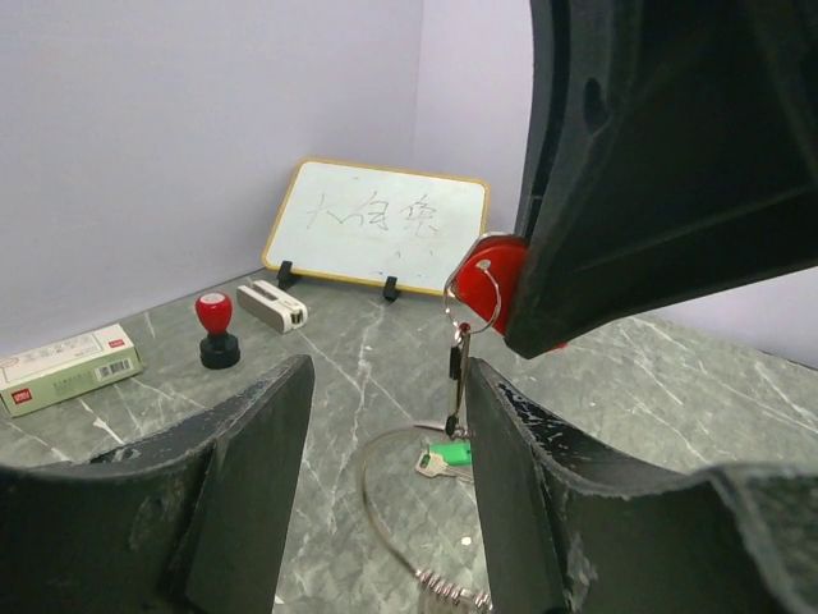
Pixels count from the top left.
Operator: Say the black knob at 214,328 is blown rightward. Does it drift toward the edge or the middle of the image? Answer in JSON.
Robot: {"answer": "the middle"}
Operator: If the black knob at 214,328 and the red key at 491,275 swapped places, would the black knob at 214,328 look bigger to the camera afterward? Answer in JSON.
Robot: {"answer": "yes"}
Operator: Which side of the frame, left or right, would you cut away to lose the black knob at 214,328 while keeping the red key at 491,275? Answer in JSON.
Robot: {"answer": "left"}
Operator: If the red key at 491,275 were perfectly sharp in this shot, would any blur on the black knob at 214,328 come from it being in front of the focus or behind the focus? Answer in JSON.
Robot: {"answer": "behind the focus"}
